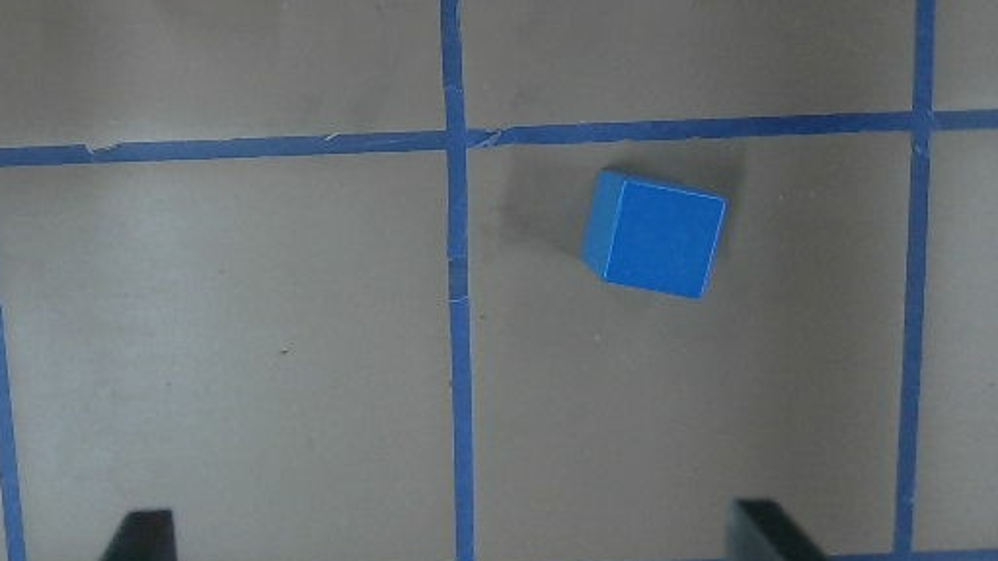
wrist view, fingers at the blue block @ x=653, y=232, up or down?
Answer:
To point straight at the blue block @ x=653, y=232, the robot's hand shifts in its camera picture up.
Give me the side offset to the blue block @ x=653, y=232, measured from the fingertips.
Answer:
Laterally, the blue block @ x=653, y=232 lies away from the gripper tips by 11.5 cm right.
How far forward along the approach axis does the blue block @ x=653, y=232 sit relative to the gripper's fingertips?
Answer:
The forward offset of the blue block @ x=653, y=232 from the gripper's fingertips along the gripper's axis is 26.2 cm.
